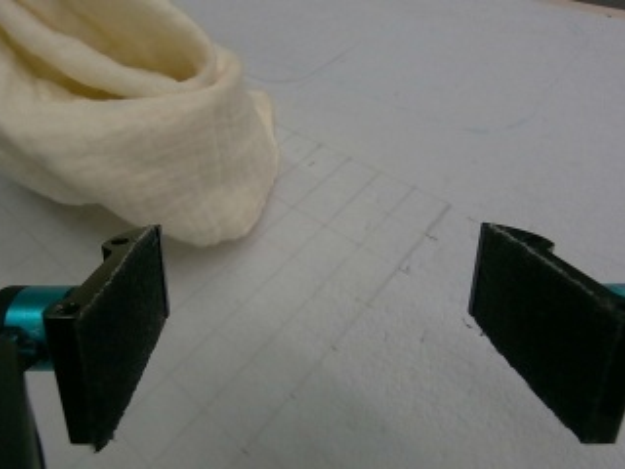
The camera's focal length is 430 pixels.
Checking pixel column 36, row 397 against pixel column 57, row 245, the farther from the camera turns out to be pixel column 57, row 245.
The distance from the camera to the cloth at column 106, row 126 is 144 mm.
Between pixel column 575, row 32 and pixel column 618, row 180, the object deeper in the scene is pixel column 575, row 32.
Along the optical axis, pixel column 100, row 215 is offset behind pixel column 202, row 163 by 41 mm.
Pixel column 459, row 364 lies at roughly 158 mm from the camera.
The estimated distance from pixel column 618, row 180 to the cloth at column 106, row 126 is 237 mm.
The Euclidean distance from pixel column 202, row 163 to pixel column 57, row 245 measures 90 mm.
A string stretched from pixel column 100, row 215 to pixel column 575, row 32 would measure 353 mm.
